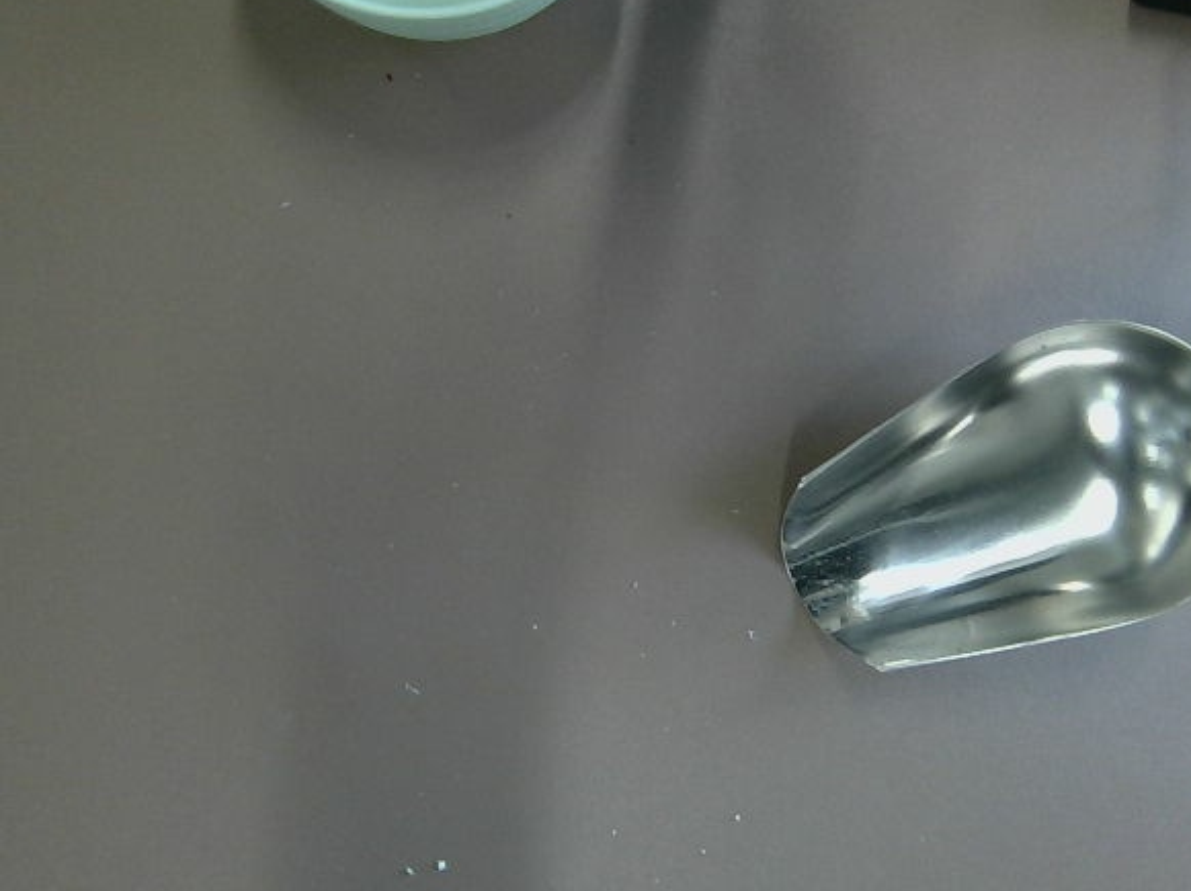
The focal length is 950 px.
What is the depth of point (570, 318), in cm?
33.5
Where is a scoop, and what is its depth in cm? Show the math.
Pixel: (1025, 496)
Edge pixels: (1021, 341), (1086, 633)
Size in the image = √((1086 - 1021)² + (633 - 341)²) = 299 px
True size ≈ 10.1 cm
Distance = focal length · true size / size in the image = 950 · 10.1 / 299 = 32.1 cm
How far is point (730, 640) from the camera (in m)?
0.331
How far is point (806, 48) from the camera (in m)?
0.343
